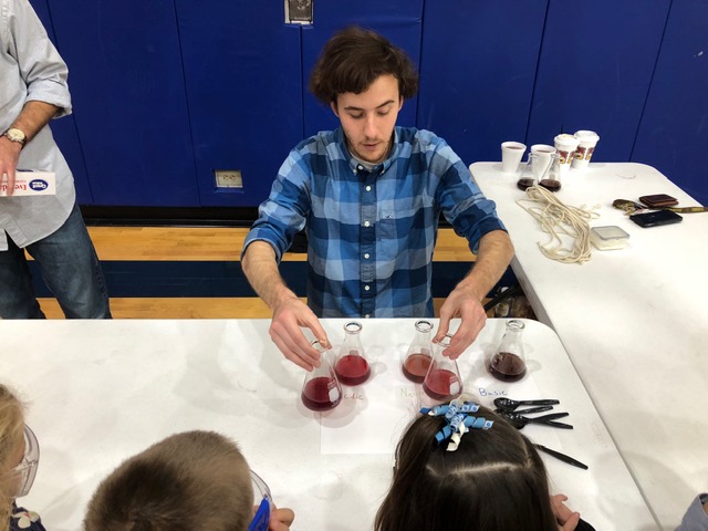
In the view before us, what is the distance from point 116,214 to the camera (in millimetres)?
3379

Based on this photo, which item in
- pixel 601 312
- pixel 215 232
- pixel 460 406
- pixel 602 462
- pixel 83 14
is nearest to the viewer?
pixel 460 406

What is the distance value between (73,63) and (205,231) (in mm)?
1174

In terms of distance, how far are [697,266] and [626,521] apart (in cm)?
101

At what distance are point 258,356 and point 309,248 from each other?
1.68 ft

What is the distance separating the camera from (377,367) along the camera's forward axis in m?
1.18

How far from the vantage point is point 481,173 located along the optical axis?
2.21 metres

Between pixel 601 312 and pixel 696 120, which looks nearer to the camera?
pixel 601 312

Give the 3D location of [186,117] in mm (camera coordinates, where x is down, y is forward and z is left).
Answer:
(-867, 3082, 984)

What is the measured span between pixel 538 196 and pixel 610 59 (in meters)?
1.56

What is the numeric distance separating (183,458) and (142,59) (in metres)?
2.82

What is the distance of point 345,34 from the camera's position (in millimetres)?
1377

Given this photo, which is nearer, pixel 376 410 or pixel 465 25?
pixel 376 410

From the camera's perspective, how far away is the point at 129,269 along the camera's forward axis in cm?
294

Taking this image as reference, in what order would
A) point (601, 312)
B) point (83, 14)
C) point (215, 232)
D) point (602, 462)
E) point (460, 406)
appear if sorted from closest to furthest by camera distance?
point (460, 406) < point (602, 462) < point (601, 312) < point (83, 14) < point (215, 232)

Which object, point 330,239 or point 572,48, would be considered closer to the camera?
point 330,239

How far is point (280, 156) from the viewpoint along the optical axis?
3199 millimetres

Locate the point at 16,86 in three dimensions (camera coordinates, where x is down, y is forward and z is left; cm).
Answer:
(-54, 159, 103)

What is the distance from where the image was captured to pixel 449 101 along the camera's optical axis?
10.0ft

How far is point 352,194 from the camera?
1518mm

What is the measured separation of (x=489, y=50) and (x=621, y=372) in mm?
2256

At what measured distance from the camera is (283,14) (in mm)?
2816

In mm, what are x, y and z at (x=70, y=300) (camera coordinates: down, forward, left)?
(125, 1884, 1018)
